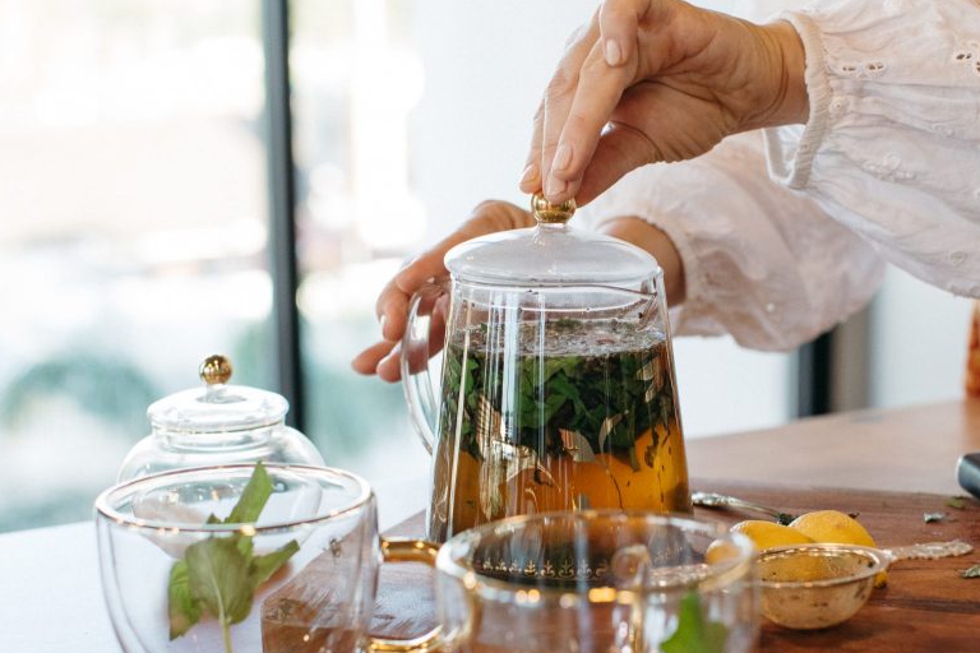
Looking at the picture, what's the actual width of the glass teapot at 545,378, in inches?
Approximately 5.2 inches
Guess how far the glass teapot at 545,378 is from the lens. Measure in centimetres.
Approximately 90.1 centimetres
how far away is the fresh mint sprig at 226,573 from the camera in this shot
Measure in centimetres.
Approximately 77.5 centimetres
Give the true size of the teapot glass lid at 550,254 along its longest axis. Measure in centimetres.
Approximately 9.0 centimetres
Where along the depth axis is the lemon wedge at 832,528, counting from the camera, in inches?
Approximately 38.3 inches
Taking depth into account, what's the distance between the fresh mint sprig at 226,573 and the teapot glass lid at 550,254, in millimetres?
Approximately 227 millimetres
